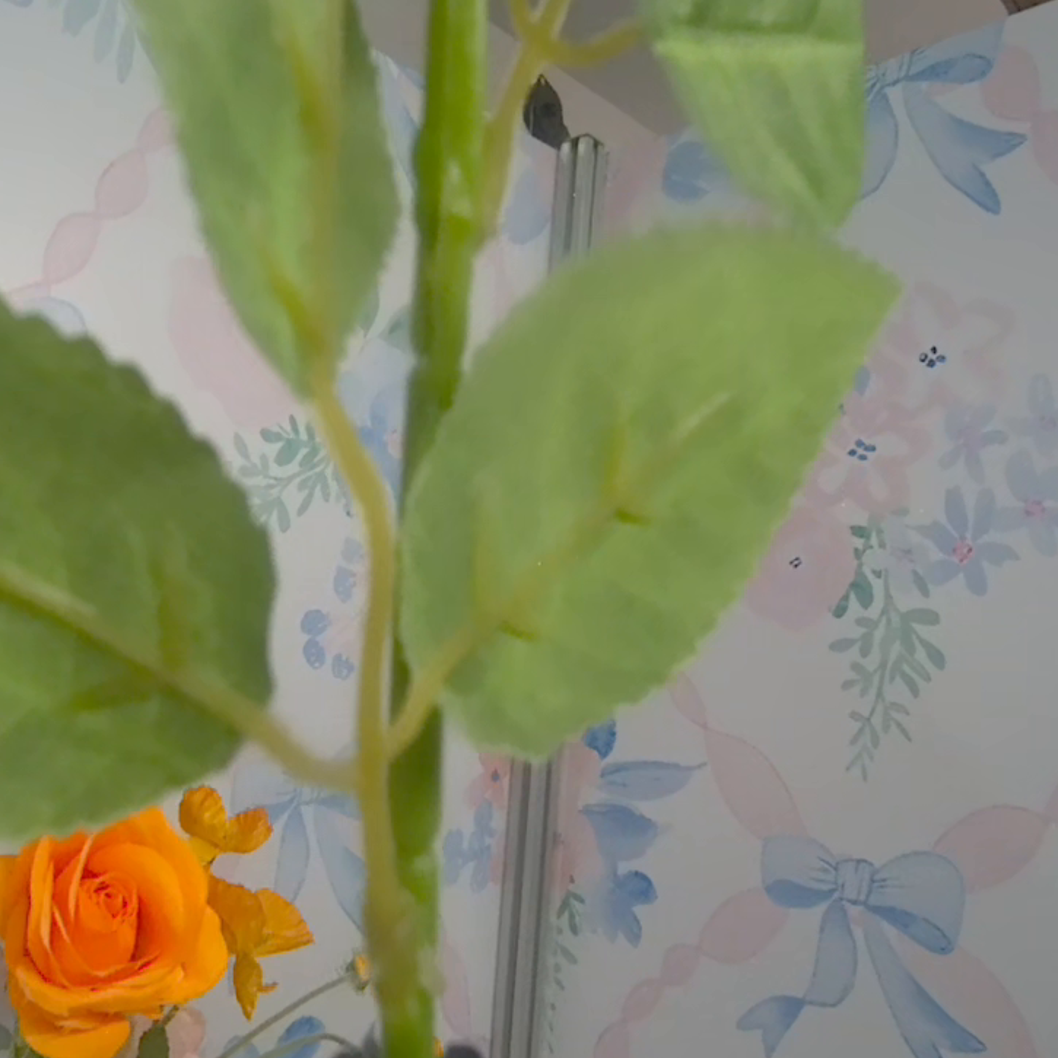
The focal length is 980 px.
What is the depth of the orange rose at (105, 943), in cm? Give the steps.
True size ~ 6.2 cm
Edge pixels: (7, 972), (216, 912)
Apparent size = sqrt((216 - 7)**2 + (972 - 912)**2) = 217 px
Depth = focal length * true size / apparent size = 980 * 6.2 / 217 = 28.0 cm
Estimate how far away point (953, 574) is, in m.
0.671
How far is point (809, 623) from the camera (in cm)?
74.4
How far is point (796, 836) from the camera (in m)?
0.741
